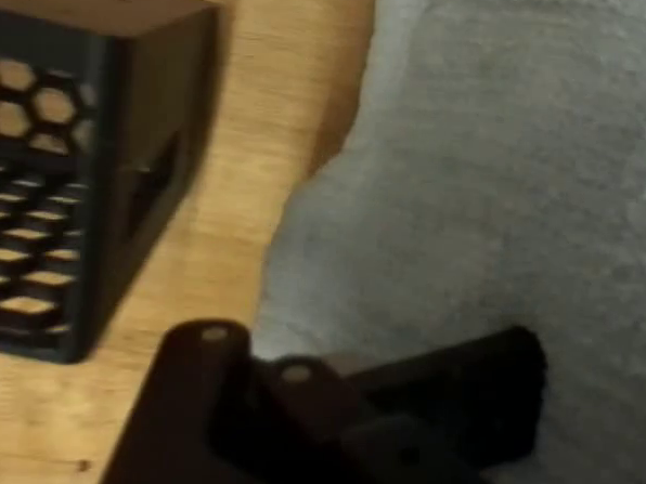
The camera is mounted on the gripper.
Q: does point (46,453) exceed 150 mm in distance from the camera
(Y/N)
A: Y
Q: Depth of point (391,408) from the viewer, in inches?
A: 4.5 in
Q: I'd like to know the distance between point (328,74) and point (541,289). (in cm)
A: 18.5 cm
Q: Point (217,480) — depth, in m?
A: 0.096 m
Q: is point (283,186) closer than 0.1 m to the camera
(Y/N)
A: N
